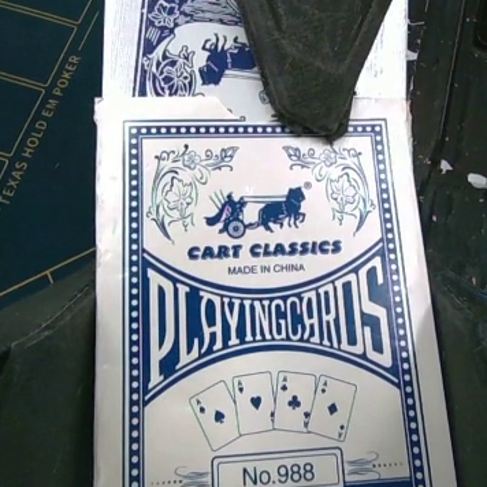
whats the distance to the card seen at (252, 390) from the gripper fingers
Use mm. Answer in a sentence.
The card seen at (252, 390) sits 58 mm from the gripper's fingertips.
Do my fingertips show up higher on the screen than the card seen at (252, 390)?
Yes.
